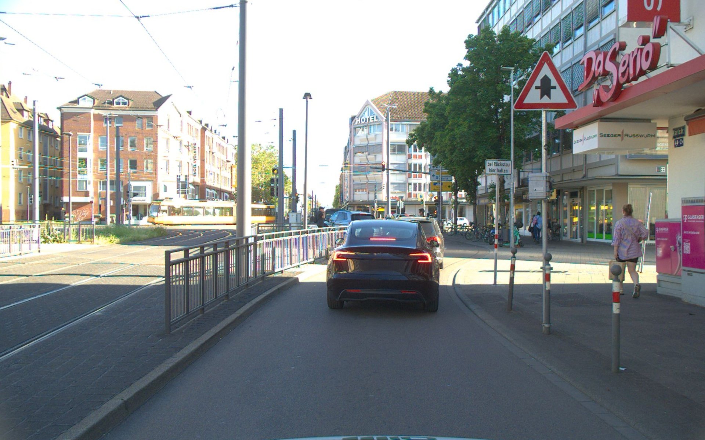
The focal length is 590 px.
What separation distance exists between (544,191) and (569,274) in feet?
67.6

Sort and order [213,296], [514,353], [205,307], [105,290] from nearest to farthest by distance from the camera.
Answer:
[514,353]
[205,307]
[213,296]
[105,290]

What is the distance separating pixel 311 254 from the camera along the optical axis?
16388 mm

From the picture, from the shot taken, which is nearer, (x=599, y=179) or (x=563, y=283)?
(x=563, y=283)

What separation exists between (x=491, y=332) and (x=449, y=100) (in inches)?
1284

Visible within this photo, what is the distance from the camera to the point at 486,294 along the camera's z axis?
37.5 ft

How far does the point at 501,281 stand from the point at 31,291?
979cm

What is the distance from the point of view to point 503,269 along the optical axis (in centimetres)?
1694

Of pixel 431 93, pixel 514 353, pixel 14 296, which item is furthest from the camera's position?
pixel 431 93

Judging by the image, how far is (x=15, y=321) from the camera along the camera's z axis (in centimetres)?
789

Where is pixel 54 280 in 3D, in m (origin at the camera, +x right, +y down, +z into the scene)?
(-6.39, 1.28, 12.45)

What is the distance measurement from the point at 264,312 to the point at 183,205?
235 ft

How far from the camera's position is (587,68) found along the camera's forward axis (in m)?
11.3

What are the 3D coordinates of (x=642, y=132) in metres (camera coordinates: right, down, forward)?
(5.69, -1.60, 11.85)

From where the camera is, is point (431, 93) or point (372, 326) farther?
point (431, 93)

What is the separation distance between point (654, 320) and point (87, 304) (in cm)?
859

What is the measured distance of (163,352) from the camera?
20.1 ft

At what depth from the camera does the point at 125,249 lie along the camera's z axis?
23.5 m

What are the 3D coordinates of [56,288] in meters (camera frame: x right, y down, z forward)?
(-5.74, 1.31, 11.28)

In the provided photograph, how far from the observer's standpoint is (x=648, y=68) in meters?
9.20

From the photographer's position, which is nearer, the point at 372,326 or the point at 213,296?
the point at 372,326

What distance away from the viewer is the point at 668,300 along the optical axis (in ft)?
34.1

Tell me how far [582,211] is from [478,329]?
27089mm
